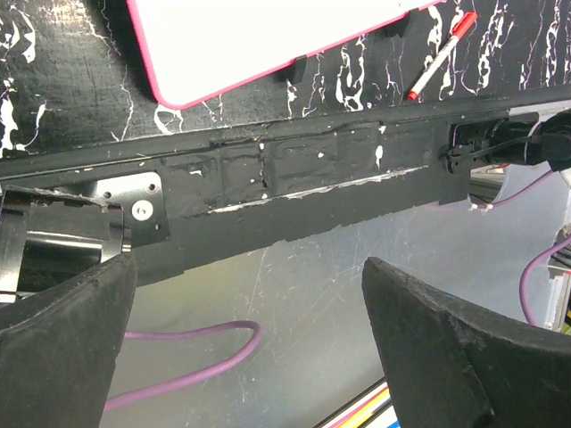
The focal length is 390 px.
the depth at pixel (45,28)?
a. 6 inches
b. 11 inches
c. 37 inches
d. 20 inches
b
Please compute the straight-line distance between pixel (187,80) and pixel (69,405).
a. 5 inches
b. 22 inches
c. 11 inches
d. 46 inches
c
Give the depth of pixel (171,41) relative to the camera.
a. 21 inches
b. 11 inches
b
How far into the scene is pixel (187,80), counting from the camera?
a. 12 inches
b. 69 inches
c. 22 inches
d. 39 inches
a
How do pixel (69,405) and pixel (207,352) compare, which is closer to the camera?
a. pixel (69,405)
b. pixel (207,352)
a
